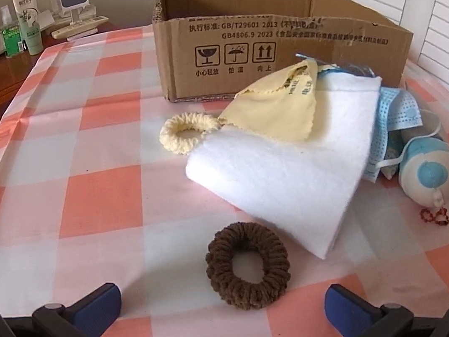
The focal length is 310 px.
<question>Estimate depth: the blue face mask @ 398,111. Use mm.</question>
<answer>About 152 millimetres.</answer>
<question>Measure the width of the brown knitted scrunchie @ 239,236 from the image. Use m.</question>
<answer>0.040 metres, roughly.</answer>
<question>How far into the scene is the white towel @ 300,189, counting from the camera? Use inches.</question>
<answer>Looks like 6.1 inches.</answer>
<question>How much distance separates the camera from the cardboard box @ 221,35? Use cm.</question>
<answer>It's 21.5 centimetres away.</answer>
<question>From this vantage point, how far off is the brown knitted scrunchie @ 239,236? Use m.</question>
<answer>Looks like 0.158 metres.</answer>
